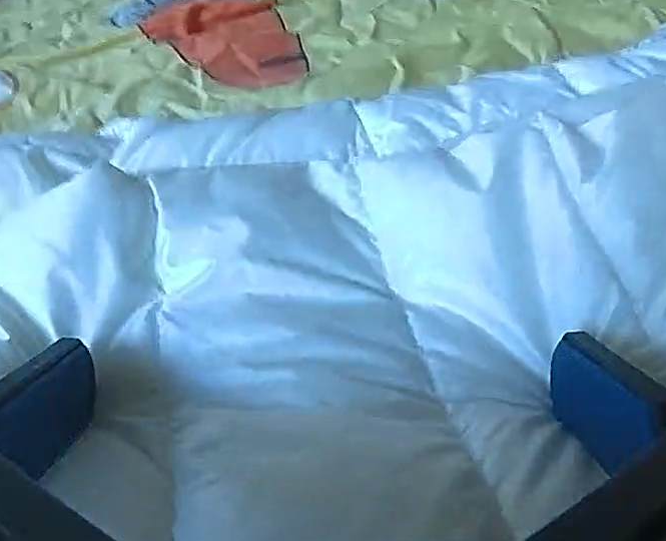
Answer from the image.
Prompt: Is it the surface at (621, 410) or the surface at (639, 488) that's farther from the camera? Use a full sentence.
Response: Given the surface at (621, 410) and the surface at (639, 488), the farther one from the lens is the surface at (621, 410).

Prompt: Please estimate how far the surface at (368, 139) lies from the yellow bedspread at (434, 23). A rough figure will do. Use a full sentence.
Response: The segment joining the surface at (368, 139) and the yellow bedspread at (434, 23) has a length of 0.22 m.

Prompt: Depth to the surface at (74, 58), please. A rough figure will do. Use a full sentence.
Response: The camera is separated from the surface at (74, 58) by 0.40 m.

